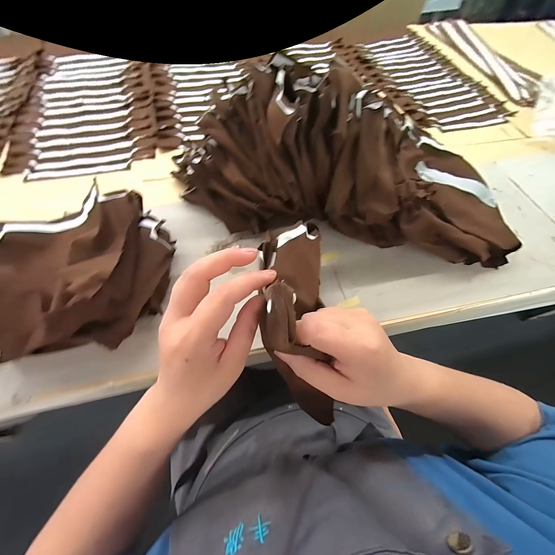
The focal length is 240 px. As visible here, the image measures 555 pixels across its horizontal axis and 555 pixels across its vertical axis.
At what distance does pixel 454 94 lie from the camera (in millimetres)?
804

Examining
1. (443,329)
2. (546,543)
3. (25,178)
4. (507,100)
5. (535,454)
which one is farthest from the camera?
(443,329)

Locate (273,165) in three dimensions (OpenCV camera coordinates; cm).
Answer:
(-0.6, -19.5, 42.2)

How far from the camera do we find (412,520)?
0.573 feet

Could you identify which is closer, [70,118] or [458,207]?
[458,207]

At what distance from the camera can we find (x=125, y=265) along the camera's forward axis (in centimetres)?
34.5

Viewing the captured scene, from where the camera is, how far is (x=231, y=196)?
1.519 feet

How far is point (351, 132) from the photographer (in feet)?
1.282

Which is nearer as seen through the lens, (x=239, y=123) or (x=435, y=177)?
(x=239, y=123)

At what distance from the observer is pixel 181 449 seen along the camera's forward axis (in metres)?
0.440

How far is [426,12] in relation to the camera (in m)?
1.797

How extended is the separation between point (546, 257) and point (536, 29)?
4.274 ft

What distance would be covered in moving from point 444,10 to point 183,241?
2.592 metres

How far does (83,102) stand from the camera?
71.8 centimetres

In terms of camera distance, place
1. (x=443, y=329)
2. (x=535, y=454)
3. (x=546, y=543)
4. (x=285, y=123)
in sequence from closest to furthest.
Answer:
1. (x=546, y=543)
2. (x=535, y=454)
3. (x=285, y=123)
4. (x=443, y=329)

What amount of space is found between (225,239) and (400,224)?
1.095ft

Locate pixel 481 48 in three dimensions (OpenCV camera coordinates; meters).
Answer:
(0.754, -0.847, 0.897)

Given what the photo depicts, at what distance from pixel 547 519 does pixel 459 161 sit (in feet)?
1.890

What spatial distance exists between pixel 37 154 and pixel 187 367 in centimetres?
79.0

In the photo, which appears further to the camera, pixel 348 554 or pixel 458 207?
pixel 458 207

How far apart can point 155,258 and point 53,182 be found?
0.413 meters

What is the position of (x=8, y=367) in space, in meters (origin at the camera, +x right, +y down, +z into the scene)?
(-0.415, 0.138, 0.374)

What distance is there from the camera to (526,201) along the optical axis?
1.919 feet
